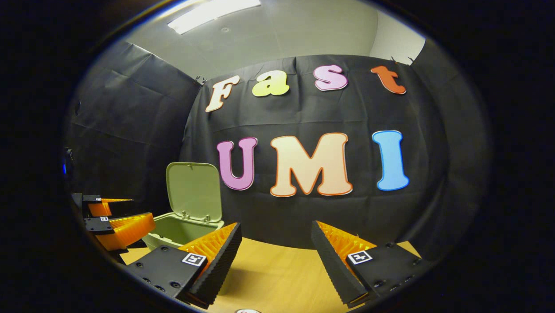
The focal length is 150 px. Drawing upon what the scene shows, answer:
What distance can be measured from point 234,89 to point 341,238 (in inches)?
41.09

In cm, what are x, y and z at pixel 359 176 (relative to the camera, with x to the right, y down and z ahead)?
(34.9, 9.2, 52.5)

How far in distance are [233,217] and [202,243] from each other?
26.84 inches

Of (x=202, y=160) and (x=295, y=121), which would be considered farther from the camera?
(x=202, y=160)

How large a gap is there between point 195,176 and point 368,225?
0.717 metres

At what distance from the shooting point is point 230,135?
775 millimetres

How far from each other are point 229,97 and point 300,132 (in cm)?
59.1

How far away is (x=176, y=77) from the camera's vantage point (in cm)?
72.7

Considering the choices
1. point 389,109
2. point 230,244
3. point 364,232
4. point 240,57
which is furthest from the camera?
point 240,57

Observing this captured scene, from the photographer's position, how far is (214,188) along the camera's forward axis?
1.238ft

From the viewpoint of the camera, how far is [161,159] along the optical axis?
0.713 m

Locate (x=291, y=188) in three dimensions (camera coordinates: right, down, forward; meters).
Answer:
(0.062, 0.165, 0.617)

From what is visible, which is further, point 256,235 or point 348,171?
point 256,235

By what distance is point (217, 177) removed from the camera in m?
0.378

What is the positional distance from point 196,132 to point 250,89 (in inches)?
19.76

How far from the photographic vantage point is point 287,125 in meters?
0.683

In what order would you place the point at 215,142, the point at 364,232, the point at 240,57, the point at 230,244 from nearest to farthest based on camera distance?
1. the point at 230,244
2. the point at 364,232
3. the point at 215,142
4. the point at 240,57

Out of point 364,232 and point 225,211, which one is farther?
point 225,211

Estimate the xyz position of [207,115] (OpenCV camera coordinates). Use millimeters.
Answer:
(-497, -338, 887)

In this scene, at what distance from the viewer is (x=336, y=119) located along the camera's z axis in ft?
2.016

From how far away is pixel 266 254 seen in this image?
0.492 m

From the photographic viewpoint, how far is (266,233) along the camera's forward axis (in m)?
0.618

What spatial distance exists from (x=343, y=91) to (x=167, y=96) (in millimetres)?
1153
